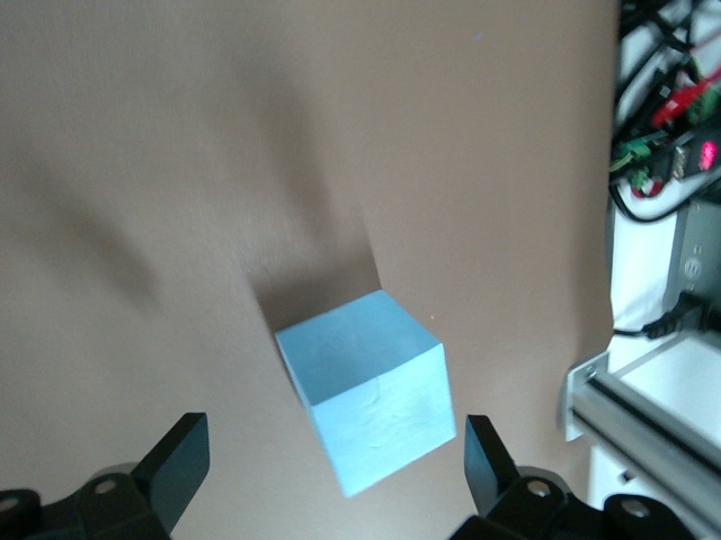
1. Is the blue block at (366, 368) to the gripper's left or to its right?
right
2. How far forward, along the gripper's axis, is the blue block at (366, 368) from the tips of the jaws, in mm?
21 mm
